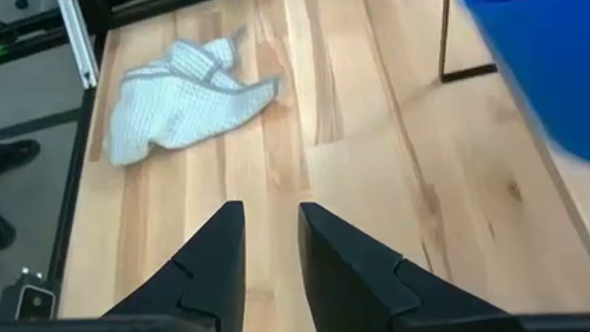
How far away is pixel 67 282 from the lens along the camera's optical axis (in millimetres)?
458

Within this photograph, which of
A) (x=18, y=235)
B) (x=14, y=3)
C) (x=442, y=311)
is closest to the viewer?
(x=442, y=311)

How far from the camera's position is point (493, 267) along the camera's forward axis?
1.275 ft

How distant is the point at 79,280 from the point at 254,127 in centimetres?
24.9

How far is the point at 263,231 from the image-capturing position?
1.452ft

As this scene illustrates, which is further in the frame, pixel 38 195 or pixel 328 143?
pixel 38 195

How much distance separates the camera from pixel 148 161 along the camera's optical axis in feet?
1.69

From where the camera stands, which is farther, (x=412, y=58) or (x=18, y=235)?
(x=18, y=235)

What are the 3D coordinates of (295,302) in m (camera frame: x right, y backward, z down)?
(-0.001, -0.405, 0.119)

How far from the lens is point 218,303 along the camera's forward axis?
61mm

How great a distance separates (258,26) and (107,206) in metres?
0.30

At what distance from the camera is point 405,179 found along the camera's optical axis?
44.0 centimetres

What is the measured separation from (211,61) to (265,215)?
0.670 ft

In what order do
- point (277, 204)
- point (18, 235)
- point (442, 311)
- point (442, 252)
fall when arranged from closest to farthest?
point (442, 311) < point (442, 252) < point (277, 204) < point (18, 235)

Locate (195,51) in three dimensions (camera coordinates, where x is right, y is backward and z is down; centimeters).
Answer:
(-12.0, -53.2, -13.9)

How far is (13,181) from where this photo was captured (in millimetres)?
1691

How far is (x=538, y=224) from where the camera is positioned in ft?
1.30

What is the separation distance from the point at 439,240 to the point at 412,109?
0.452 ft

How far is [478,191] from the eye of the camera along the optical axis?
16.55 inches

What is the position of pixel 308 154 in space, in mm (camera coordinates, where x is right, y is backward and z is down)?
(12, -475, -13)

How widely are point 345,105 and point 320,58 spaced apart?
0.252ft

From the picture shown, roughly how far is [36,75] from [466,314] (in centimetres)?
232.7

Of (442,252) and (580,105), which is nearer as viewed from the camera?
(580,105)
